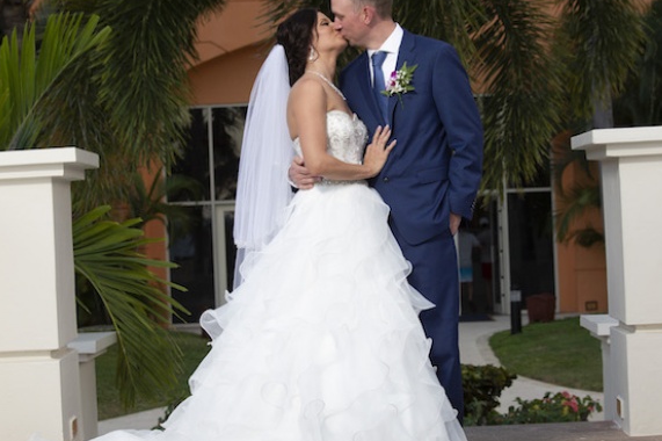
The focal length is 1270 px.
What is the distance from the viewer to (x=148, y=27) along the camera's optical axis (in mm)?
8838

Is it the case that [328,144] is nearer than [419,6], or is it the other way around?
[328,144]

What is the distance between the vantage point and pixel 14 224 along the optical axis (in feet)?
18.7

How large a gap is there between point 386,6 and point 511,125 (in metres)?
5.00

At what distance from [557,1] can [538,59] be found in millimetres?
701

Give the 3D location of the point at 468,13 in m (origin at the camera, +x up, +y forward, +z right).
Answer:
(1.57, 9.63, 1.05)

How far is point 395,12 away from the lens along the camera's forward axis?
350 inches

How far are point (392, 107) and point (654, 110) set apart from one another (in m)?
14.7

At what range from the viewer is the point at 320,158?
514cm

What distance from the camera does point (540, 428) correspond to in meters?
6.47

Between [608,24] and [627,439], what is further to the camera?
[608,24]

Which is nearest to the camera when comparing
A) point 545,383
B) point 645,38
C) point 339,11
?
point 339,11

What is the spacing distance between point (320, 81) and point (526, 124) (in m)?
5.06

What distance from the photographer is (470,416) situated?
354 inches

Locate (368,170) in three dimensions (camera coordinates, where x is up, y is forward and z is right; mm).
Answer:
(209, 5248, 153)

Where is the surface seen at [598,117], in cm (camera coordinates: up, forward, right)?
(126, 1563, 330)

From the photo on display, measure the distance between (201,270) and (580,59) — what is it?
44.1 ft

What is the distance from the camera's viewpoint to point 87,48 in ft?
22.1

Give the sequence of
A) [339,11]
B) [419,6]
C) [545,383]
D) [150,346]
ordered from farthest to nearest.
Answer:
1. [545,383]
2. [419,6]
3. [150,346]
4. [339,11]

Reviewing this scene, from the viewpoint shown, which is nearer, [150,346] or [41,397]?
[41,397]

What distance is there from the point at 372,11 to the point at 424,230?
93 cm

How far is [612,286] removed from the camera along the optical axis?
631 centimetres

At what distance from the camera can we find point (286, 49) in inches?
213
